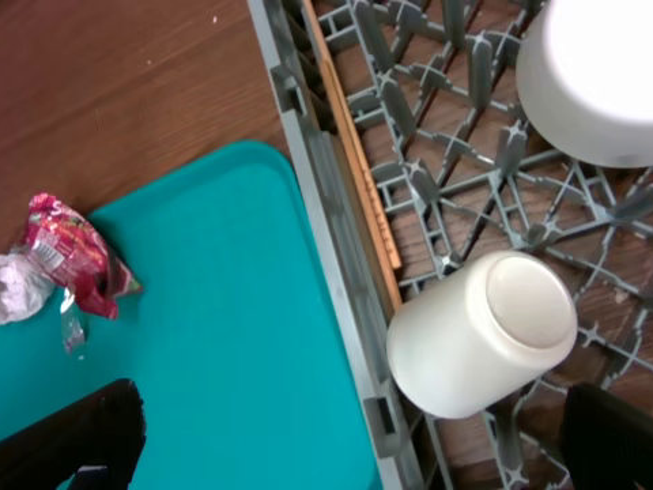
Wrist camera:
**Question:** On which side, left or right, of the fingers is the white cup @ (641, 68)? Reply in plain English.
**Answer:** With the gripper as reference, the white cup @ (641, 68) sits to the right.

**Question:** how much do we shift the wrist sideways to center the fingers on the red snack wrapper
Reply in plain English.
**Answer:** The TCP must translate sideways to align with the red snack wrapper, by 251 mm left.

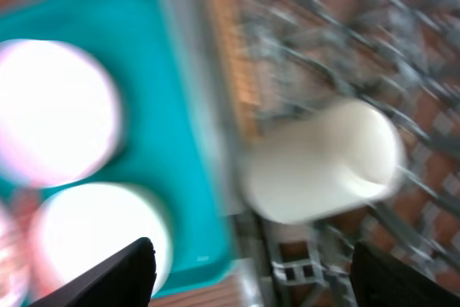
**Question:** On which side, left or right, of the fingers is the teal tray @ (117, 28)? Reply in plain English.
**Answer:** With the gripper as reference, the teal tray sits to the left.

